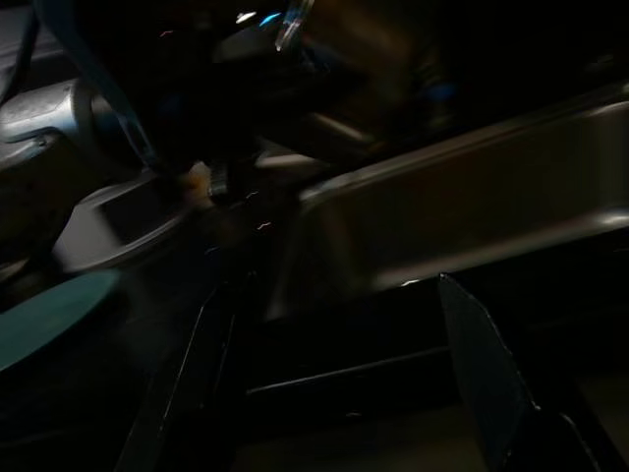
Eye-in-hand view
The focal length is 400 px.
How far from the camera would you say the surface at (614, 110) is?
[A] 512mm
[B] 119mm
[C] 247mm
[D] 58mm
A
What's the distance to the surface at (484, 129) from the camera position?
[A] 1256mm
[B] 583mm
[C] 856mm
B
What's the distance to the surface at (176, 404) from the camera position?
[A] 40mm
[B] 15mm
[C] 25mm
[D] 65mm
D
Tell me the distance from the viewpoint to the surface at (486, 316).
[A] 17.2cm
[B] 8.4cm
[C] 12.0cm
B
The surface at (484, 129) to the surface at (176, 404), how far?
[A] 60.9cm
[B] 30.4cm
A
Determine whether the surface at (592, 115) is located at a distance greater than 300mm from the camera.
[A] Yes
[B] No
A
